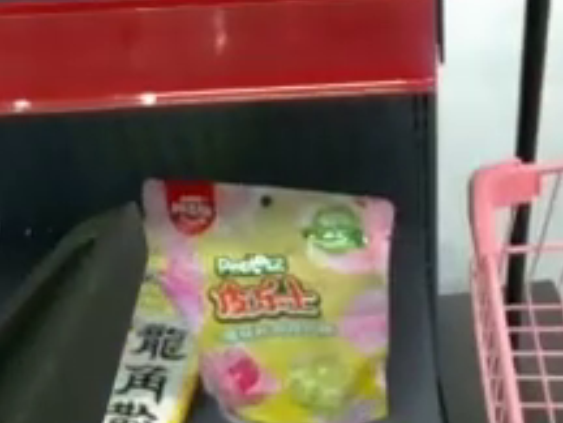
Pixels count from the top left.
point (355, 241) distance to camera ... 0.553 m.
point (32, 191) distance to camera ... 0.813 m.
point (241, 338) distance to camera ... 0.611 m.
